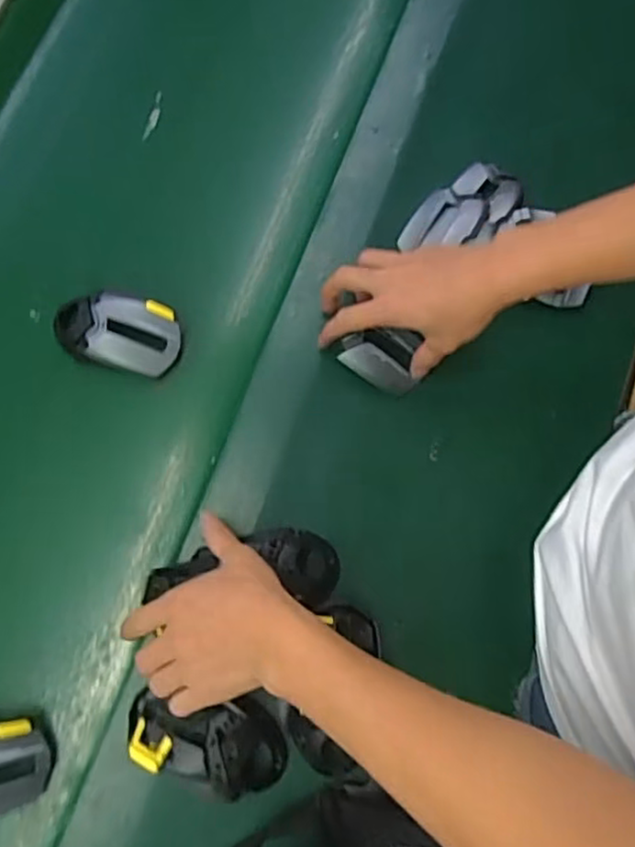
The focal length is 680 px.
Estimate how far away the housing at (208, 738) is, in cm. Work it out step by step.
Opposite edges: (126, 740), (288, 752)
True span ≈ 12.0 cm
Span in the image = √((288 - 126)² + (752 - 740)²) = 162 px
Distance from the camera = focal length × true span / span in the image = 680 × 12.0 / 162 = 50.4 cm
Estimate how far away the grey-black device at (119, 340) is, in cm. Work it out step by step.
Opposite edges: (55, 315), (182, 347)
True span ≈ 11.5 cm
Span in the image = √((182 - 55)² + (347 - 315)²) = 131 px
Distance from the camera = focal length × true span / span in the image = 680 × 11.5 / 131 = 59.7 cm
